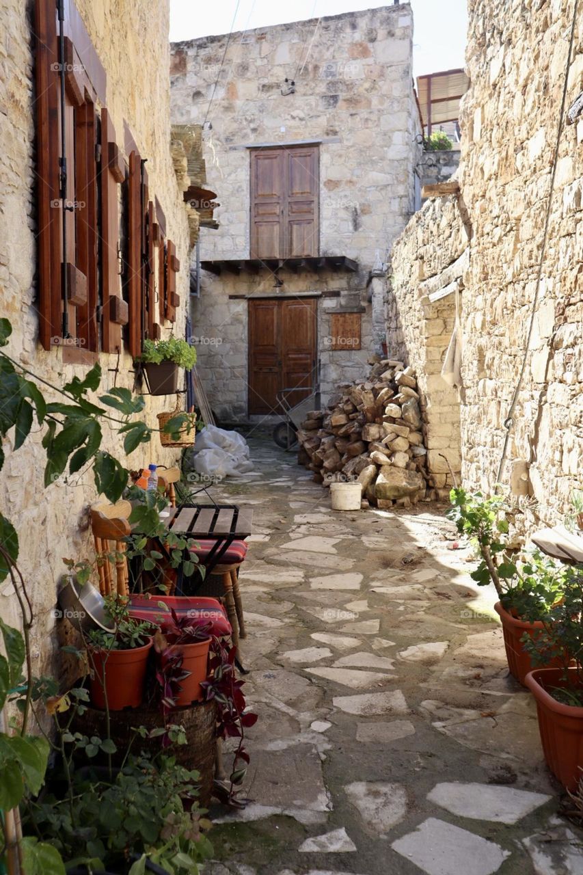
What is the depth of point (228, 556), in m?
3.525
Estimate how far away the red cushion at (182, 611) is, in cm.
280.9
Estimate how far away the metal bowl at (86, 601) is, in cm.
243.6
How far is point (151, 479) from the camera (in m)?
3.949
